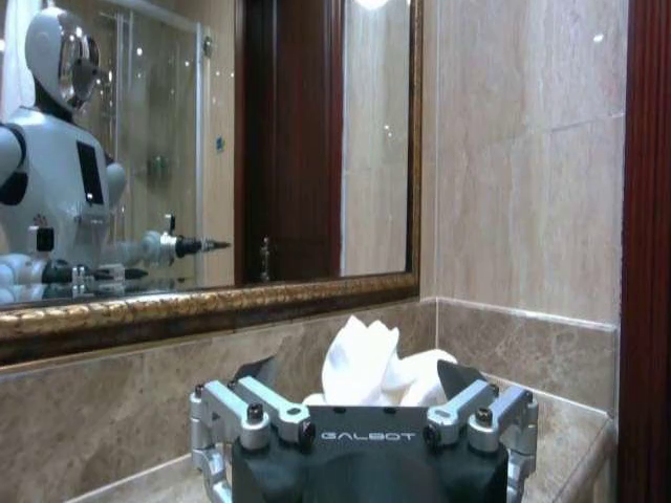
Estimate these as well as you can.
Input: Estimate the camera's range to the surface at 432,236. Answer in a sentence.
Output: It's about 2.9 feet away.
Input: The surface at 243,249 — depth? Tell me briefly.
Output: About 5.2 feet.
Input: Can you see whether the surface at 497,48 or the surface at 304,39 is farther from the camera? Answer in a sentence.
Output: I'd go with the surface at 304,39.
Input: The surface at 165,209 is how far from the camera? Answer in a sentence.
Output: The depth is 7.6 feet.
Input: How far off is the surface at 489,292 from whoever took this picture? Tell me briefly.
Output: Estimated at 2.5 feet.
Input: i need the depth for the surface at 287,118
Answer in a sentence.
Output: Its depth is about 4.9 feet.
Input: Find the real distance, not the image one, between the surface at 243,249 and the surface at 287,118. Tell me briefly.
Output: Approximately 1.6 feet.
